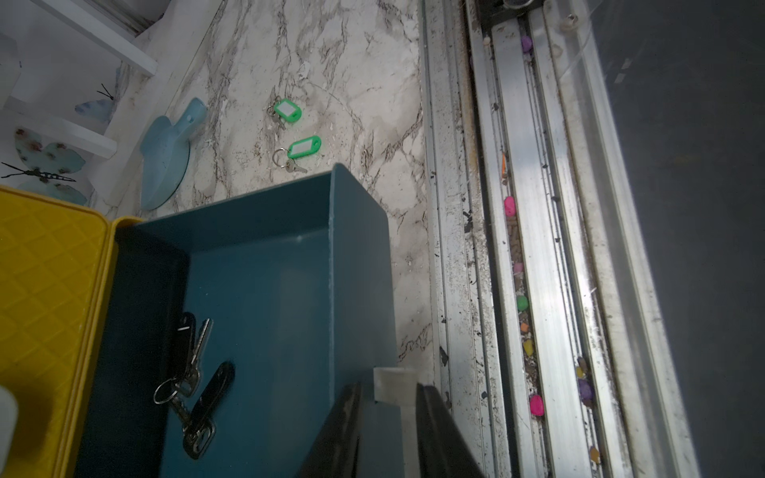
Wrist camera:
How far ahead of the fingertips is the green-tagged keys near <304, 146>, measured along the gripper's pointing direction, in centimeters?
26.5 cm.
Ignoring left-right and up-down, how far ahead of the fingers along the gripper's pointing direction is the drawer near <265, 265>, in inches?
4.5 in.
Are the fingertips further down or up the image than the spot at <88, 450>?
Up.
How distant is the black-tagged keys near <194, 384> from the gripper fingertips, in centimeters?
18.4 cm.
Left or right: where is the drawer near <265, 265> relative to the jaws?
Left.
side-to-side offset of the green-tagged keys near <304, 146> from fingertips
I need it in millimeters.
Left by 96 mm.
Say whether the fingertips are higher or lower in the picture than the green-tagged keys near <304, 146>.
Lower.
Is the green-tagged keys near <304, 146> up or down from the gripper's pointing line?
Up.
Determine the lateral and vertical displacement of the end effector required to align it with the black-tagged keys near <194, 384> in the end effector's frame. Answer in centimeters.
Left by 14.3 cm, then down by 9.1 cm.
